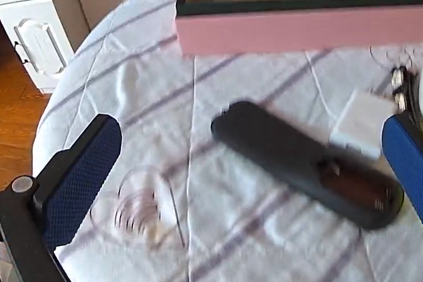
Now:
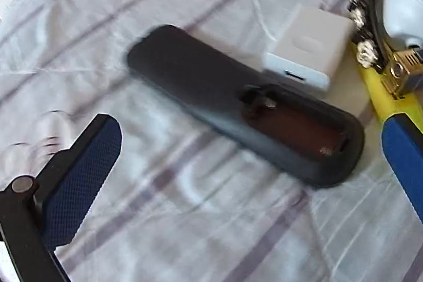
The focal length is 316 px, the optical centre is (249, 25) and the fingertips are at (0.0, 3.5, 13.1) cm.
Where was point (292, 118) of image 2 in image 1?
[352, 180]
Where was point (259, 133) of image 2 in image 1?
[327, 190]
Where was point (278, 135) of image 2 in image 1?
[342, 192]
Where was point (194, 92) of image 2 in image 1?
[276, 159]
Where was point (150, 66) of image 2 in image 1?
[237, 136]
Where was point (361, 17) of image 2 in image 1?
[403, 102]
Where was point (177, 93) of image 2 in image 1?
[260, 159]
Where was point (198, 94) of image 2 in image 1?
[279, 160]
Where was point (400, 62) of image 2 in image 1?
out of view
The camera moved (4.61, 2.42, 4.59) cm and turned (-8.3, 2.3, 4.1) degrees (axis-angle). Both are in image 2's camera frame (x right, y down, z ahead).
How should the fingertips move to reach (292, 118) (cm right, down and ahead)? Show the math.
In image 1: (352, 180)
Lens distortion: too large to triangulate
Depth ~ 15.4 cm
Right of the camera ~ 2.2 cm
Down from the camera ~ 4.7 cm
From the fingertips = (right, down, depth) - fingertips = (2.2, 4.7, 15.4) - (0.0, 3.5, 13.1) = (2.2, 1.2, 2.3) cm
If I closed now, would that point be between the fingertips? no
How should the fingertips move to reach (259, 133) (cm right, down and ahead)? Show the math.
In image 1: (327, 190)
Lens distortion: too large to triangulate
Depth ~ 14.6 cm
Right of the camera ~ 0.5 cm
Down from the camera ~ 5.2 cm
From the fingertips = (right, down, depth) - fingertips = (0.5, 5.2, 14.6) - (0.0, 3.5, 13.1) = (0.5, 1.7, 1.5) cm
If I closed now, would that point be between the fingertips? no
